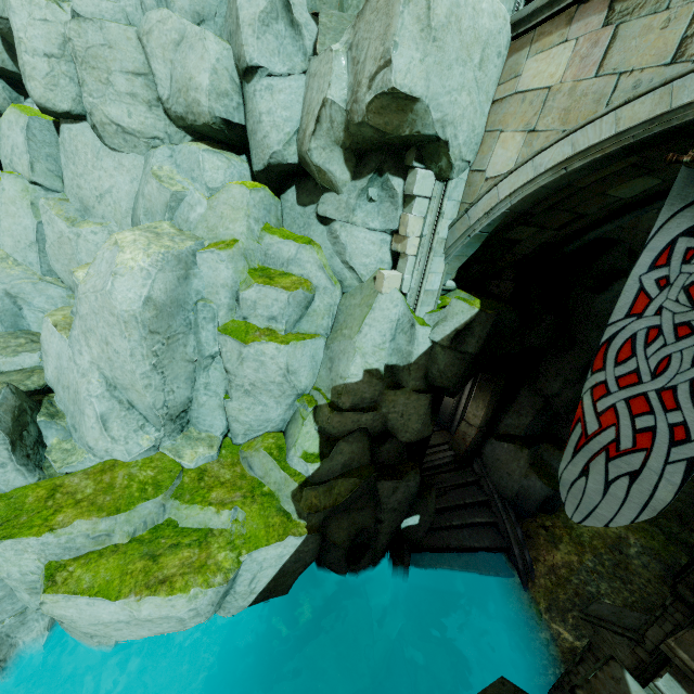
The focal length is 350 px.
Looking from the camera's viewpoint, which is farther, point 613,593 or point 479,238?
point 613,593

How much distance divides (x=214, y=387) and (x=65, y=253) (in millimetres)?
6048

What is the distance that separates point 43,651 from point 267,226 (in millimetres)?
10933

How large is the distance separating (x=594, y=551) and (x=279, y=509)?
10.3m

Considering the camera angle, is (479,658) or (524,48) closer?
(524,48)

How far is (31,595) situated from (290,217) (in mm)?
10024

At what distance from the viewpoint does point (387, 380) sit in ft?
28.9

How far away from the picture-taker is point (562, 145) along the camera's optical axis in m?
5.45

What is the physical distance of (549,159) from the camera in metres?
5.64

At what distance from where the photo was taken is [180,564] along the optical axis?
279 inches

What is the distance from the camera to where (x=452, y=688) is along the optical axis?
330 inches

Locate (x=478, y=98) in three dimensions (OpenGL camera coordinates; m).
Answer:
(2.36, 4.47, -6.23)

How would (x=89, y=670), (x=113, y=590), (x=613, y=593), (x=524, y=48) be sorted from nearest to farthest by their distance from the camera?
(x=524, y=48), (x=113, y=590), (x=89, y=670), (x=613, y=593)

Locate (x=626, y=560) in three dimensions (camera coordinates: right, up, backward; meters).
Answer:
(8.80, -6.72, -10.94)

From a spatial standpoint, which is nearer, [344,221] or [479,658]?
[344,221]

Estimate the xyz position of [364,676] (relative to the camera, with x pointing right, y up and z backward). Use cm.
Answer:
(43, -793, -836)

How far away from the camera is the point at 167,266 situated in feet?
24.4

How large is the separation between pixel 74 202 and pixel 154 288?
565 centimetres

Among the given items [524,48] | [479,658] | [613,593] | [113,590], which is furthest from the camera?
[613,593]

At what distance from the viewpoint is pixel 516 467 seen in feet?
38.8

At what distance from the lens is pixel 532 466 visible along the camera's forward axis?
11594 mm

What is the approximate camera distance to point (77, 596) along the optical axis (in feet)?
21.2

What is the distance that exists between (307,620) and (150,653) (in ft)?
12.2
